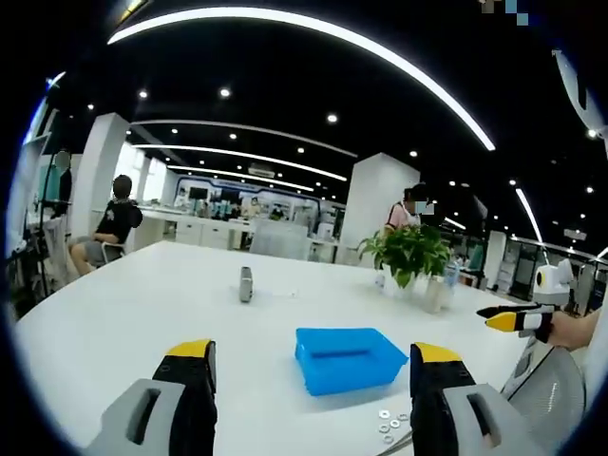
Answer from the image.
The potted plant at column 408, row 251 is how far from the camera, in inches? Round it. Just the number.
Answer:
27
I need to know if the container at column 344, row 357 is closer than 20 inches to the camera.
Answer:
Yes.
What's the z-distance of the spot at column 218, row 204 from the camera, in inches? Round it. Just the number.
Answer:
184
What's the distance between the potted plant at column 408, row 251 and the container at column 344, row 357, in inches? Round it. Just the number.
Answer:
19
